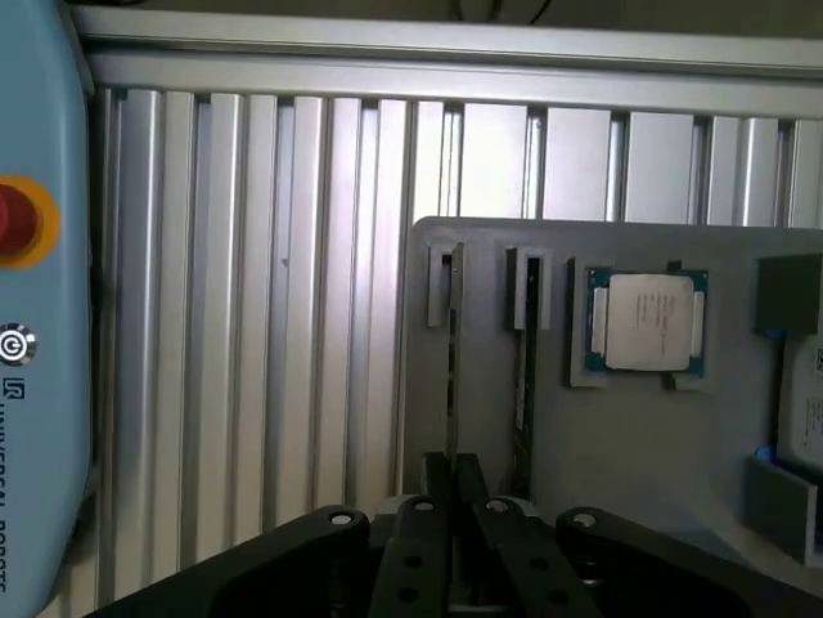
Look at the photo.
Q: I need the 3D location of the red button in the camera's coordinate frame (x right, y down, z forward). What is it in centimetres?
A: (-14.8, -3.8, 18.8)
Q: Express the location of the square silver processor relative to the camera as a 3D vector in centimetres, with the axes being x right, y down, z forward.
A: (10.5, 0.0, 22.2)
